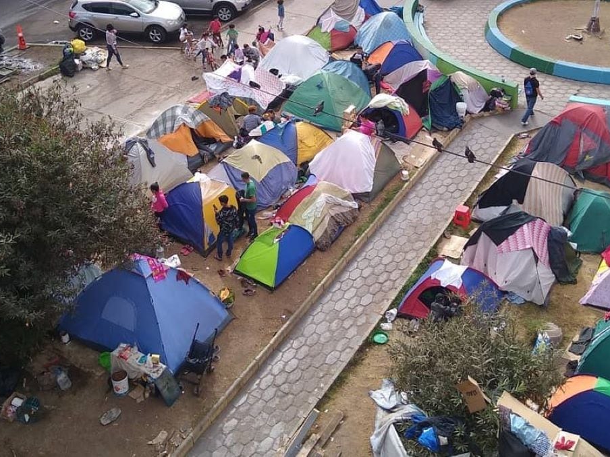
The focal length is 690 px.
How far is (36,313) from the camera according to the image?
31.3ft

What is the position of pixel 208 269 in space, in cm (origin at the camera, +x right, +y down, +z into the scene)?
(-194, 82, 1374)

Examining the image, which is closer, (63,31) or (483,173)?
(483,173)

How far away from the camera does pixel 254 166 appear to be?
49.3ft

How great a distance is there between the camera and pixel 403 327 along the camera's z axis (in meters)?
12.3

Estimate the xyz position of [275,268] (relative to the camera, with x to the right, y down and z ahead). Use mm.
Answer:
(-561, 766, 13154)

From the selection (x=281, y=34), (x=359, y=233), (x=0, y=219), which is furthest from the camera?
(x=281, y=34)

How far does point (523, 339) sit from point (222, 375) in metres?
5.20

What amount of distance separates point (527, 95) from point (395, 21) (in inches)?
214

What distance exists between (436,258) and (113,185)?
664 centimetres

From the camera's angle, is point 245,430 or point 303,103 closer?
point 245,430

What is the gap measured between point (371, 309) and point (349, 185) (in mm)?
3530

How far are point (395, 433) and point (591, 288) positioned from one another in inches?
221

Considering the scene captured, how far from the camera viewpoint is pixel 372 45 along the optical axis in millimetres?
20984

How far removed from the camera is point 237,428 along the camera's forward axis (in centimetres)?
1089

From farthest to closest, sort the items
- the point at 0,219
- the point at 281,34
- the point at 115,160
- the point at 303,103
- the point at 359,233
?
the point at 281,34, the point at 303,103, the point at 359,233, the point at 115,160, the point at 0,219

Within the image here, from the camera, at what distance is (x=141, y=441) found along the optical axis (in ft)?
34.4

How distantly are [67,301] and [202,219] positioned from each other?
3.79 m

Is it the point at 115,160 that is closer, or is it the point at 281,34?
the point at 115,160

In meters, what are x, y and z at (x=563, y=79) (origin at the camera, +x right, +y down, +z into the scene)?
(7.55, -4.34, 20.35)

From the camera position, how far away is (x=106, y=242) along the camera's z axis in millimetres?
10129

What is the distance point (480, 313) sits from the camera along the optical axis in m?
9.54

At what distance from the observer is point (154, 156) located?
48.8 ft
